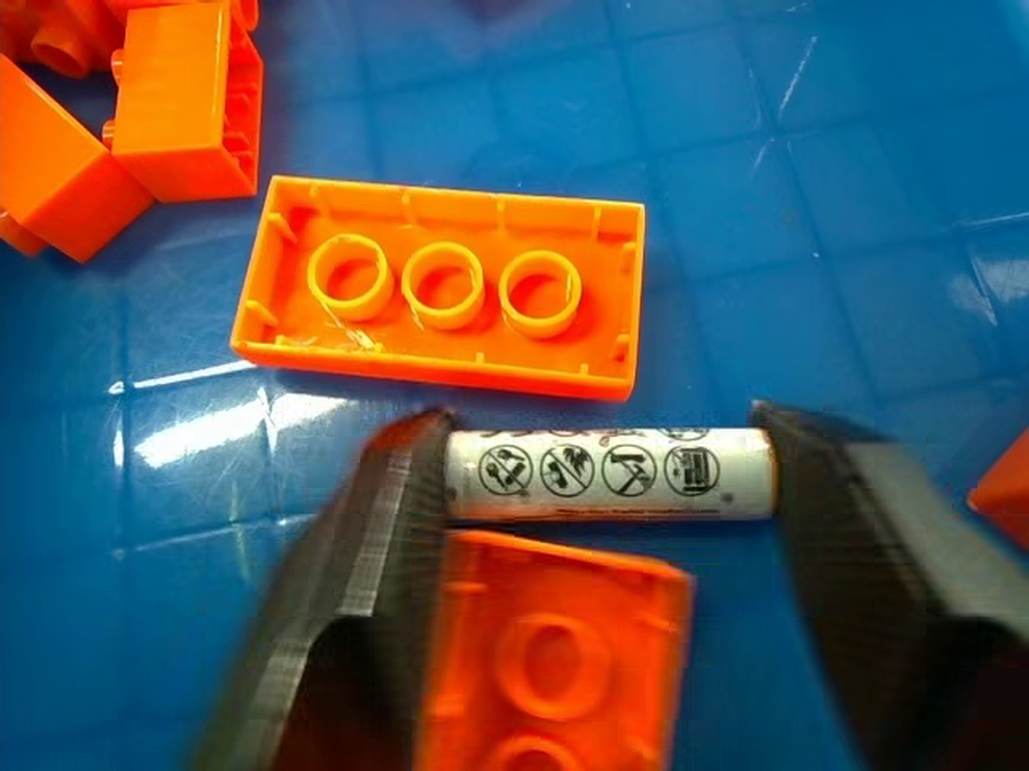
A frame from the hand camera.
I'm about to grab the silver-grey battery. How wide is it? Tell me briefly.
I'd say 1.3 centimetres.
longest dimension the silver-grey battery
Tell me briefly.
Best guess, 4.8 centimetres.
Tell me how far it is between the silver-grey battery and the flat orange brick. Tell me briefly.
Estimated: 4.1 centimetres.
